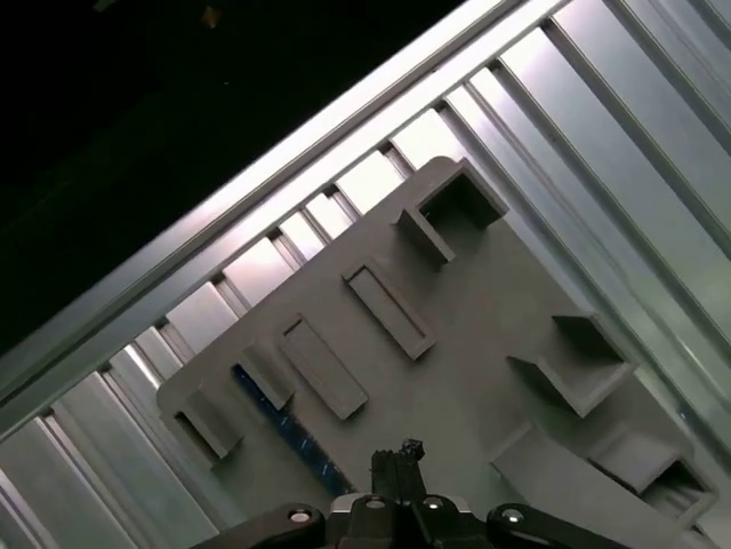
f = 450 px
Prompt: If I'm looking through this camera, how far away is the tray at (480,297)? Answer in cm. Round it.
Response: 24

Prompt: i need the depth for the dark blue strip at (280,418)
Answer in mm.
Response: 220

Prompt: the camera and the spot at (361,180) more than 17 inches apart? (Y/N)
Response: N.

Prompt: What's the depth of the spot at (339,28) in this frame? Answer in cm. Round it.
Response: 99

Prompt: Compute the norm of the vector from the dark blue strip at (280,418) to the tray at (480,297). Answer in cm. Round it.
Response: 12

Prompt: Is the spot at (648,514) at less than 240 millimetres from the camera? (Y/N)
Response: Y.

